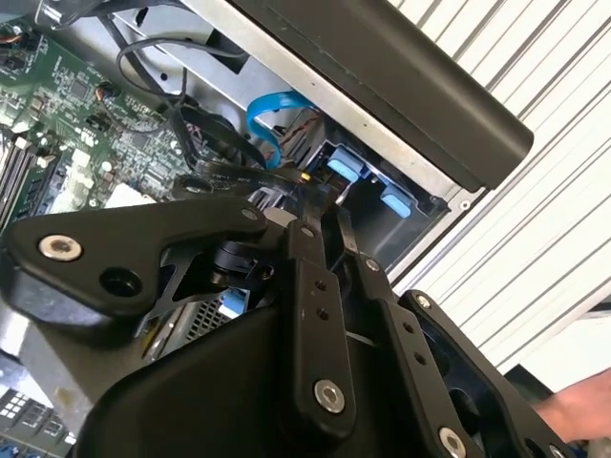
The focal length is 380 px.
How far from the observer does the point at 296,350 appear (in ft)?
0.234

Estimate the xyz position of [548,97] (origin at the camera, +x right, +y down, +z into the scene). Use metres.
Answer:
(0.199, -0.105, 0.304)

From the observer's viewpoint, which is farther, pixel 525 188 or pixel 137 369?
pixel 525 188

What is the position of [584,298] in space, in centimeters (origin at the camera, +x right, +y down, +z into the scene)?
(29.1, 7.4, 38.8)

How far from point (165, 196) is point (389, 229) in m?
0.210

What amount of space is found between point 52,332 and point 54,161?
32.6 cm

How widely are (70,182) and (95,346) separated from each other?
0.328 metres

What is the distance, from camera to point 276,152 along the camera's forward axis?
0.740 feet

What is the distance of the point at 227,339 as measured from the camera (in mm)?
76

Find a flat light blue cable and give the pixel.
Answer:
[268,101]

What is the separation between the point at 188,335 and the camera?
0.863 ft

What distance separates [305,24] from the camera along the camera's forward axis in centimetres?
14.7

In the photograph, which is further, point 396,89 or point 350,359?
point 396,89

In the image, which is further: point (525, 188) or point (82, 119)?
point (525, 188)

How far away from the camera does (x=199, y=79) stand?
1.007 feet

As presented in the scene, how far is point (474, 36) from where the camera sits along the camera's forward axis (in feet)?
0.941

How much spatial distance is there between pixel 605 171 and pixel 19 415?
0.563m

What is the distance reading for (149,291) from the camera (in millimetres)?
71
